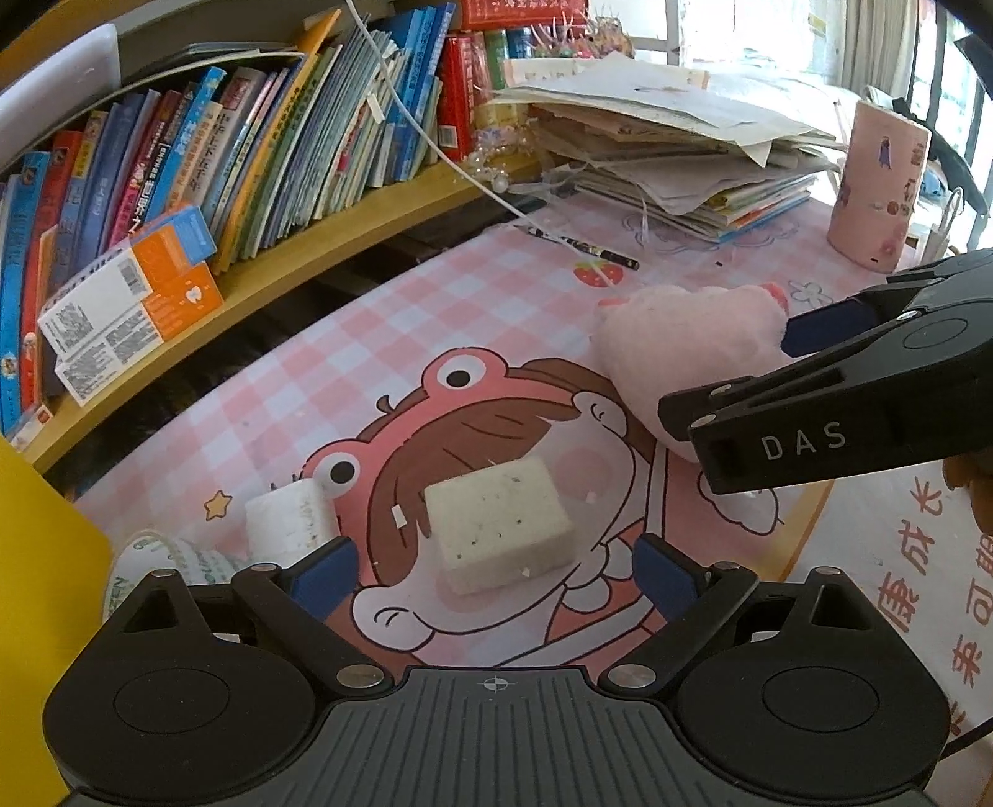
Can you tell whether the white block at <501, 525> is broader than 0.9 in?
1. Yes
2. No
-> 1
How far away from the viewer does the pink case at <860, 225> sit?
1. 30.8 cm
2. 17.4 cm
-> 1
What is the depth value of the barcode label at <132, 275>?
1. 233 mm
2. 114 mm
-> 1
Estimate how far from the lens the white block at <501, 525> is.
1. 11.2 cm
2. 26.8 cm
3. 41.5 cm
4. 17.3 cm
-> 4
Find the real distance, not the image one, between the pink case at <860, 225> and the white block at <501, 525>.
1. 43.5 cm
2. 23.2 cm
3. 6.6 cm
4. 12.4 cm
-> 1
